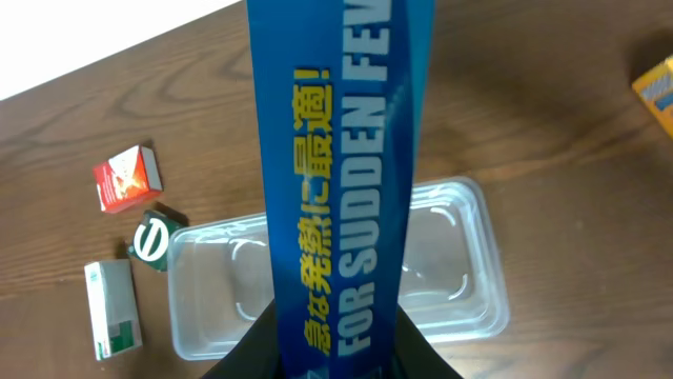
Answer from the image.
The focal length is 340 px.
### How far across, left or right, is the yellow box at column 653, row 87 from the jaws?
(a) left: 0.306 meters (b) right: 0.306 meters
(b) right: 0.306 meters

### Along the line the hand is pointing, how far ahead of the fingertips does the yellow box at column 653, row 87 lie?
(a) 0.266 meters (b) 0.136 meters
(a) 0.266 meters

